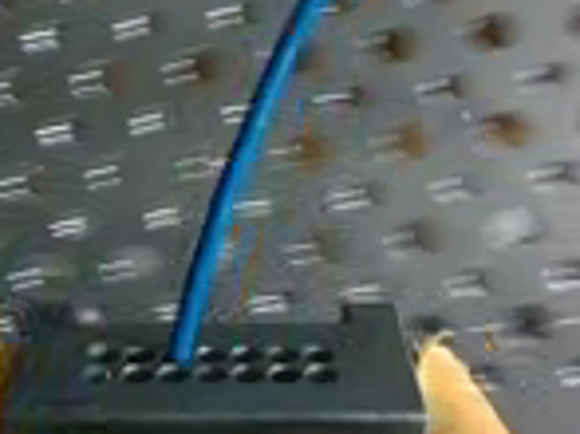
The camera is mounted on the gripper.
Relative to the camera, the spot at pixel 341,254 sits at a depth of 247 mm.
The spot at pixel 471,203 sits 245 mm from the camera.
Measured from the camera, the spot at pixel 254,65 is 244 mm away.
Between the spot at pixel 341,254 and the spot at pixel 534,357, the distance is 44 mm.
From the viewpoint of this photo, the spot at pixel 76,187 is 247 mm away.
